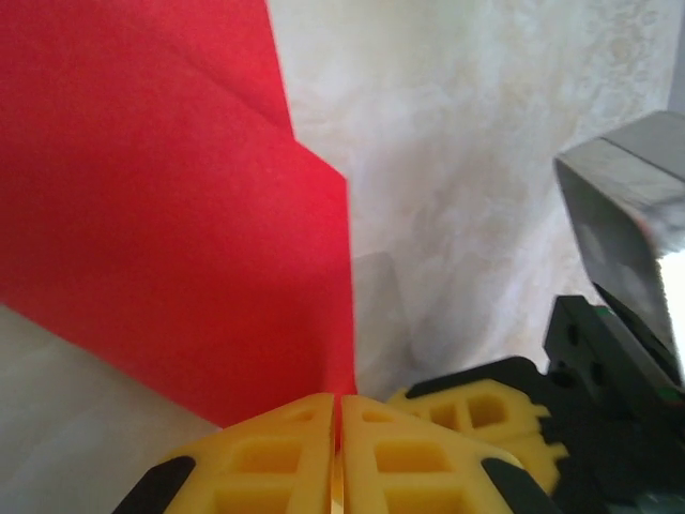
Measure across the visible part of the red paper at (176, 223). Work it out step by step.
True span ≈ 6.3 cm
Edge pixels: (176, 54), (176, 399)
Span in pixels = 399 − 54 = 345 px
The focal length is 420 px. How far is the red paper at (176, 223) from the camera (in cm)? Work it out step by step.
Depth = focal length × true span ÷ span in pixels = 420 × 6.3 ÷ 345 = 7.7 cm
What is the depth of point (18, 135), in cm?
5.8
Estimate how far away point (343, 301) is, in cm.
11.0
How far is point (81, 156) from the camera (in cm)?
6.3
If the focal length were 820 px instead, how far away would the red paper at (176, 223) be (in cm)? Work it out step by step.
Depth = focal length × true span ÷ span in pixels = 820 × 6.3 ÷ 345 = 15.0 cm
